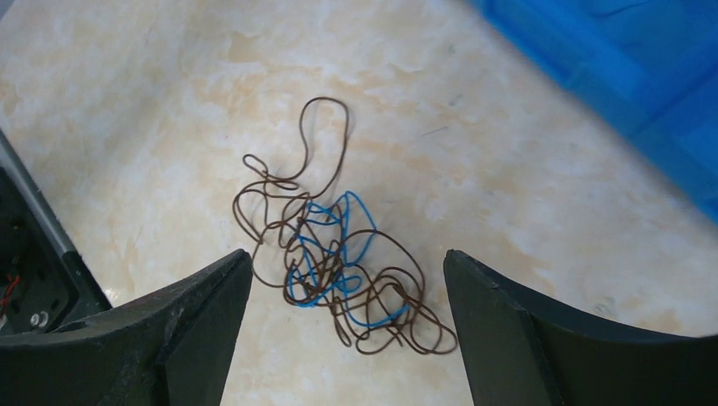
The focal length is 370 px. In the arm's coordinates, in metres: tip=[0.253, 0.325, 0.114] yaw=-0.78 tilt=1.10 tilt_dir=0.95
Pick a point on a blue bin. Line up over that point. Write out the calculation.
Blue bin: at (661, 96)
Where the gripper would land: (398, 266)
Gap right in the picture ≈ 0.130 m
Gap up in the picture ≈ 0.066 m
Picture right, in the arm's axes = (cos(yaw), sin(yaw)) = (cos(-0.78), sin(-0.78)) = (0.711, -0.703)
Picture up, in the arm's axes = (-sin(yaw), cos(yaw)) = (0.703, 0.711)
Move = gap right · picture right + gap up · picture up = 0.130 · (0.711, -0.703) + 0.066 · (0.703, 0.711) = (0.139, -0.044) m
New position = tip + move = (0.253, 0.325) + (0.139, -0.044) = (0.392, 0.281) m
Length of the move = √(0.139² + (-0.044)²) = 0.146 m
Already lined up (within 0.02 m)? 0.146 ≥ 0.02, so no
